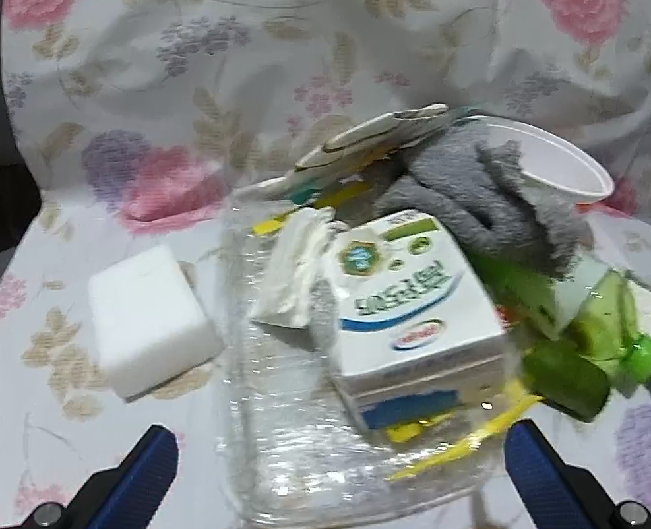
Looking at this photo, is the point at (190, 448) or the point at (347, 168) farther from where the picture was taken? The point at (347, 168)
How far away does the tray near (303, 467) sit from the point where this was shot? 7.0 in
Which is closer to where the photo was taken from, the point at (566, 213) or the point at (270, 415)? The point at (566, 213)
